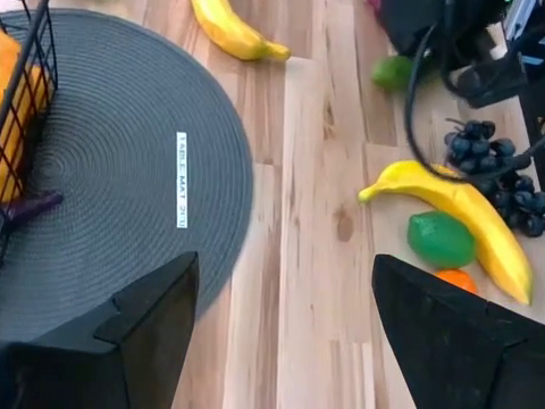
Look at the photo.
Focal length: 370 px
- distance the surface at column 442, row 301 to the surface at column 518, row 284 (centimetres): 35.2
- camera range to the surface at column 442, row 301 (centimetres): 7.5
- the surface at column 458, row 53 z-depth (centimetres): 33.4
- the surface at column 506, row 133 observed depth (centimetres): 46.1
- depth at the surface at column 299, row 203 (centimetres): 36.7
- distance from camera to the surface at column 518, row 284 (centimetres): 35.8
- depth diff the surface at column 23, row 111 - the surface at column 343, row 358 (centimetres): -6.1
